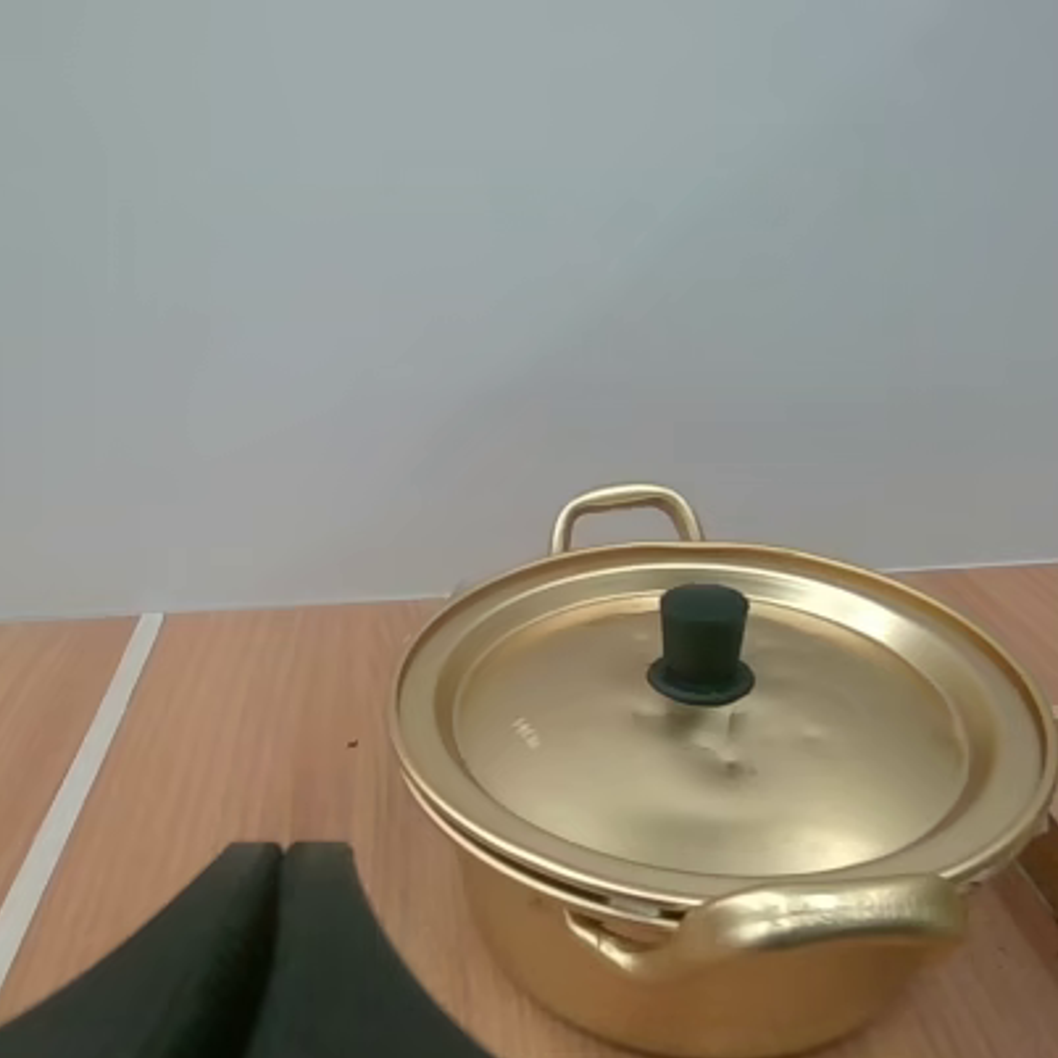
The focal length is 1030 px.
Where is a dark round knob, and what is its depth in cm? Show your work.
Location: (704, 617)
Edge pixels: (700, 585), (700, 704)
Size in the image = 704 - 585 = 119 px
Real size ≈ 3.1 cm
Depth = focal length * real size / size in the image = 1030 * 3.1 / 119 = 26.8 cm
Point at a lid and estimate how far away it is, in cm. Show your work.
Location: (809, 722)
Edge pixels: (438, 616), (1017, 847)
Size in the image = sqrt((1017 - 438)^2 + (847 - 616)^2) = 623 px
Real size ≈ 16.8 cm
Depth = focal length * real size / size in the image = 1030 * 16.8 / 623 = 27.8 cm
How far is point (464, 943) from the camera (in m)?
0.30
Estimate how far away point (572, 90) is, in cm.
37.4
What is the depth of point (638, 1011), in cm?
24.6
